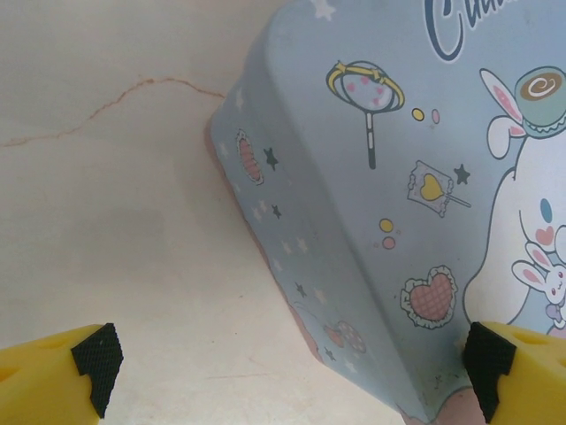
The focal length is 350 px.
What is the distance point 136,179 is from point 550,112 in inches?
5.62

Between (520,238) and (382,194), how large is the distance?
5.2cm

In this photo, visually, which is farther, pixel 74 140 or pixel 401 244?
pixel 74 140

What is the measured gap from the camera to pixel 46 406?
0.226 ft

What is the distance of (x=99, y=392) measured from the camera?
8.6 centimetres

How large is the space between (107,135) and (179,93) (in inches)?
1.27

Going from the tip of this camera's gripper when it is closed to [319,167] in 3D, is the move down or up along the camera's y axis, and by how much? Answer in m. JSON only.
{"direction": "up", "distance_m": 0.044}

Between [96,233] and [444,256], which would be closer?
[444,256]

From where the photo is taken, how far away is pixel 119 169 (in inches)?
5.00

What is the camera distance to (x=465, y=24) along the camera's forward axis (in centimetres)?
9.6

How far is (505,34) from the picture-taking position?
0.103 m

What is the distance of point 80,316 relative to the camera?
119mm

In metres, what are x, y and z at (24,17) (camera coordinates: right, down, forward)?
(-0.088, -0.066, 0.117)

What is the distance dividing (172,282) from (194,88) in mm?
78

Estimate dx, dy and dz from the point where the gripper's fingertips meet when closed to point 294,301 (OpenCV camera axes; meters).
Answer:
(0.003, 0.002, 0.048)

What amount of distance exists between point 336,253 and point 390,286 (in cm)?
1.5

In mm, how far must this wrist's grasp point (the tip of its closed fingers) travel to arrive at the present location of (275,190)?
42

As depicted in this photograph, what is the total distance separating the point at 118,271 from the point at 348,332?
8.3 cm

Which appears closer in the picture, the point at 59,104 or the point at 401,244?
the point at 401,244

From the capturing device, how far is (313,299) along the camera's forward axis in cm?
11.9

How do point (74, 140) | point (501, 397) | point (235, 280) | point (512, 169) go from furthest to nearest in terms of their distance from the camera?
point (235, 280) → point (74, 140) → point (512, 169) → point (501, 397)

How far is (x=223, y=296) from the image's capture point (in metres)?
0.140

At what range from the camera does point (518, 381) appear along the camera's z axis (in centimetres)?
7.3

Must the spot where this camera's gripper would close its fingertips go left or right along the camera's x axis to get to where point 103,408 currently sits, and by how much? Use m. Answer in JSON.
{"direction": "left", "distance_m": 0.048}

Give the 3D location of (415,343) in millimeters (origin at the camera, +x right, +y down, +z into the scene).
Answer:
(32, 32, 84)

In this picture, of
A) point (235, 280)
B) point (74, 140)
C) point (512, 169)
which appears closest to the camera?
point (512, 169)

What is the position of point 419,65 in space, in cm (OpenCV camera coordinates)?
(3.5, -3.7, 8.8)
